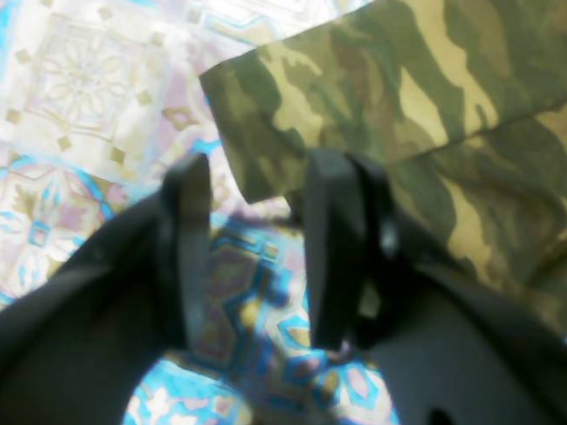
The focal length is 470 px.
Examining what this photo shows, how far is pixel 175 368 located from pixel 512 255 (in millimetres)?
189

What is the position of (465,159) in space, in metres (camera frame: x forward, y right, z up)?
(0.232, 0.090, 0.026)

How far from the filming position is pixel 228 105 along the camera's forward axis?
0.24m

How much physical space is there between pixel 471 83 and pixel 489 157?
0.124 ft

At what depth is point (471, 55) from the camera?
233 mm

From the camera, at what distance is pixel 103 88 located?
25.4cm

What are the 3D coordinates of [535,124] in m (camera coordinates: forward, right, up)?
(0.236, 0.126, 0.044)

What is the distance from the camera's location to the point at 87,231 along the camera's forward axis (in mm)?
262

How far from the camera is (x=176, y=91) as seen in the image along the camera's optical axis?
9.93 inches

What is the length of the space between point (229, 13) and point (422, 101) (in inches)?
4.36

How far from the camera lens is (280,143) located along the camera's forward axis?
8.92 inches

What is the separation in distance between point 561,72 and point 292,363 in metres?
0.20

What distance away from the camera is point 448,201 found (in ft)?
0.73

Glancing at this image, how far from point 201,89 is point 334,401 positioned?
185 millimetres

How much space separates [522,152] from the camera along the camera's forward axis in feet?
0.78

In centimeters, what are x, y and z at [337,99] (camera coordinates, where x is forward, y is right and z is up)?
(22.5, 2.6, 5.4)

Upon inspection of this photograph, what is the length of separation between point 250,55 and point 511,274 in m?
0.17

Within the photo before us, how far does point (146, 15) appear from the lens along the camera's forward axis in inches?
9.83
